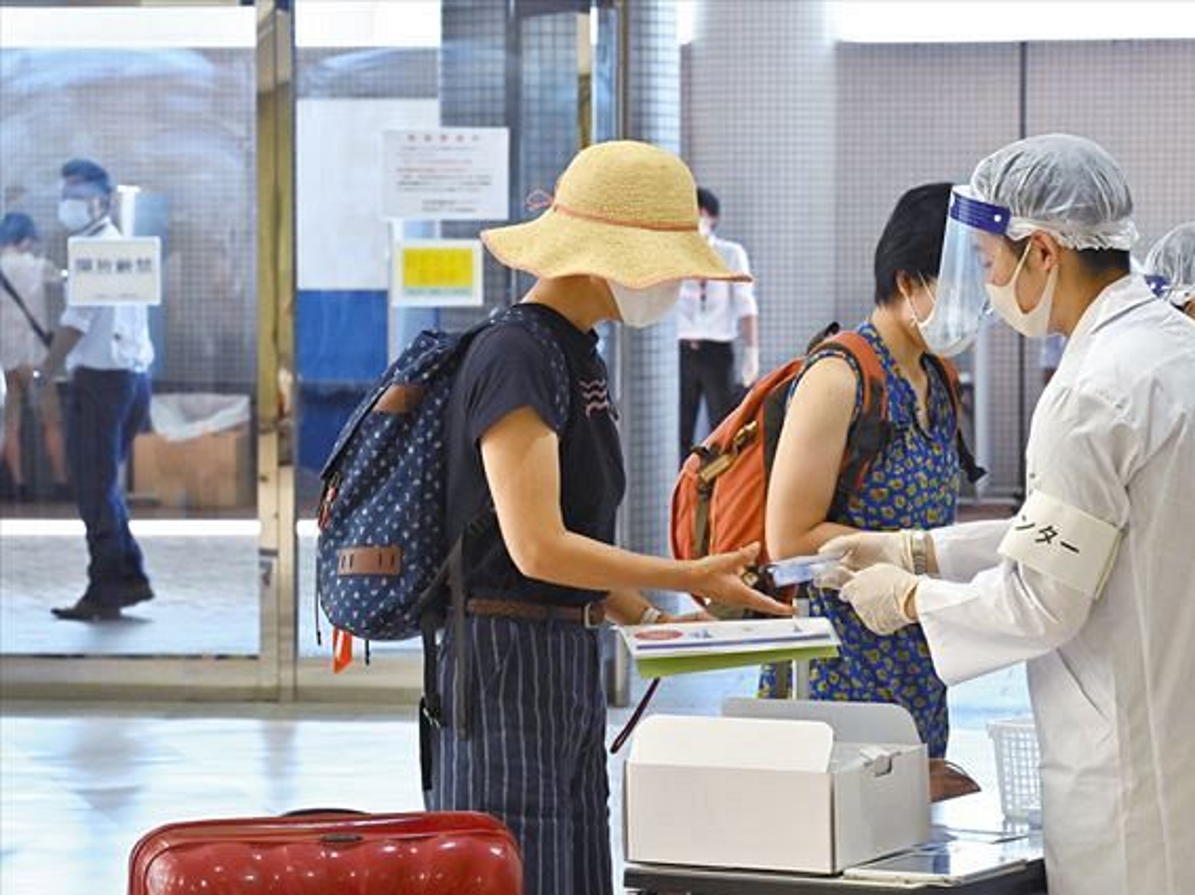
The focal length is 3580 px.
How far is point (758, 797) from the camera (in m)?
4.607
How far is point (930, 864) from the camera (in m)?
4.701
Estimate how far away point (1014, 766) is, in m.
5.246
